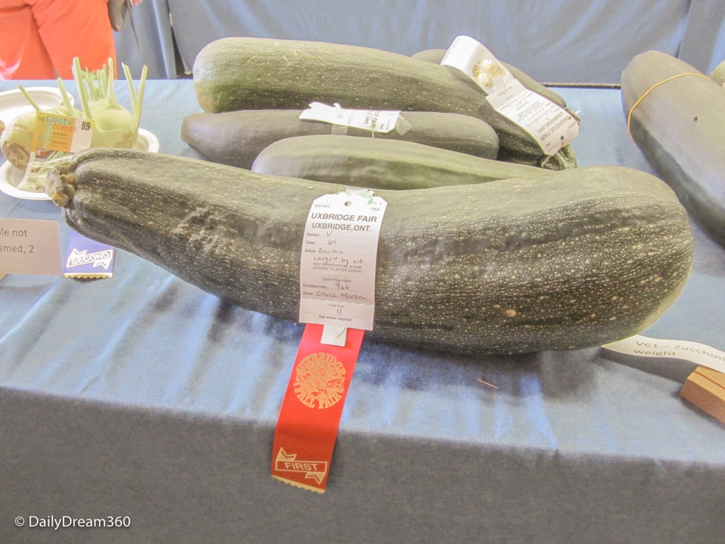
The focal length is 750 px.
### Is the giant zucchini with speckled skin @ [424, 245] or the red first place ribbon @ [312, 409] the larger object?
A: the red first place ribbon
B: the giant zucchini with speckled skin
B

### Does the red first place ribbon @ [312, 409] have a width larger than 0.022 m?
A: No
B: Yes
B

### Let's figure out how wide the second entry tag on squash @ [340, 262] is.
A: 0.024 m
B: 0.063 m
C: 0.039 m
B

### For my lab report, what is the width of the giant zucchini with speckled skin @ [424, 245]?
A: 0.506 m
B: 0.252 m
C: 0.125 m
C

### Say the depth of the second entry tag on squash @ [340, 262].
A: 0.365 m
B: 0.632 m
C: 0.211 m
B

